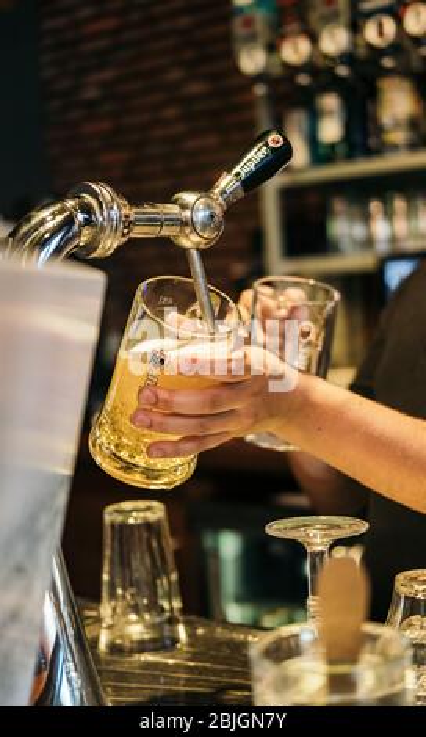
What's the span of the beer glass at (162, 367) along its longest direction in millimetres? 140
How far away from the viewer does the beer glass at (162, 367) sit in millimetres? 1066
